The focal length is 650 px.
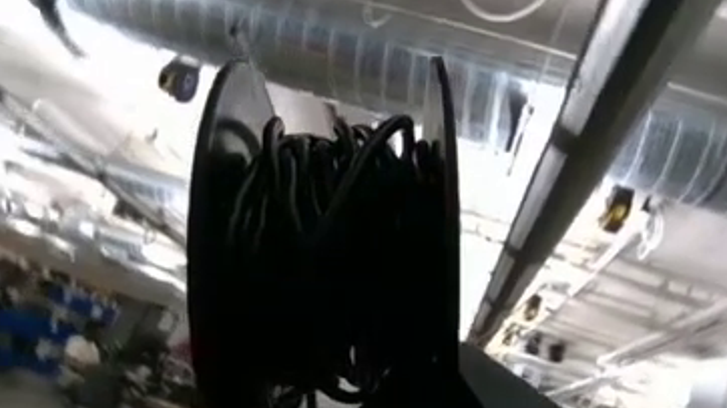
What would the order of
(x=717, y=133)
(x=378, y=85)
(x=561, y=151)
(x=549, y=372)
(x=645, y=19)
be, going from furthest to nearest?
(x=549, y=372) > (x=378, y=85) > (x=717, y=133) > (x=561, y=151) > (x=645, y=19)

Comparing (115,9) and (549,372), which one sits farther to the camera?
(549,372)

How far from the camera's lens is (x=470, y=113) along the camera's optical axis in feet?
8.958

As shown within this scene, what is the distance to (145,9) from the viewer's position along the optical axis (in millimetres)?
2997

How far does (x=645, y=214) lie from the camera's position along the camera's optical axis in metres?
3.490

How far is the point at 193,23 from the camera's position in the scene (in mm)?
2945

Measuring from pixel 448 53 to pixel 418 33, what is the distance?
150 millimetres

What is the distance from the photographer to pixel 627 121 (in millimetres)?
1708

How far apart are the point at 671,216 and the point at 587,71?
2.145m

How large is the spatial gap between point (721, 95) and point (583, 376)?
3.193 metres

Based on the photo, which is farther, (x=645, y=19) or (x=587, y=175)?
(x=587, y=175)

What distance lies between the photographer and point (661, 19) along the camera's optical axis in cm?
125.9

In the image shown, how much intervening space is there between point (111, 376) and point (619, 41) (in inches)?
197.89

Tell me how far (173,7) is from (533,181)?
5.696 ft

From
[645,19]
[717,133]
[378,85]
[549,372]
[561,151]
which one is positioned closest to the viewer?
[645,19]

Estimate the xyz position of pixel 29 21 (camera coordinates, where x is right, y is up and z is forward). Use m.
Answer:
(-1.683, 0.912, 3.401)

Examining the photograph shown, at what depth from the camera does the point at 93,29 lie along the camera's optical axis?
10.722 feet

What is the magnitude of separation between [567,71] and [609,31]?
111.1 cm

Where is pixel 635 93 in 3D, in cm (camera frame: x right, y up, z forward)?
(64.7, 26.0, 155.1)

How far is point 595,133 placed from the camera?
5.866 feet

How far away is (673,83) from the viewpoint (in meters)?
2.491

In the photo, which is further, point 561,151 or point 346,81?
point 346,81

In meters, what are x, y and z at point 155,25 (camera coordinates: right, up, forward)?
(-0.931, 0.795, 3.026)
